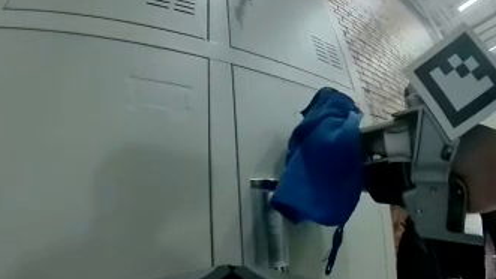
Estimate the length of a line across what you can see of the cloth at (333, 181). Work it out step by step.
Actual size ≈ 7.4 cm
Endpoints: (284, 163), (360, 192)
Apparent size = √((360 - 284)² + (192 - 163)²) = 81 px
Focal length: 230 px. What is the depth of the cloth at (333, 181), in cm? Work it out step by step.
Distance from the camera = focal length × actual size / apparent size = 230 × 7.4 / 81 = 21.0 cm
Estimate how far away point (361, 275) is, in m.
0.28
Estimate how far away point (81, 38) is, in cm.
20.2
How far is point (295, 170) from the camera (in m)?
0.20
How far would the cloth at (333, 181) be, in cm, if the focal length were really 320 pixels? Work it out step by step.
Distance from the camera = focal length × actual size / apparent size = 320 × 7.4 / 81 = 29.2 cm
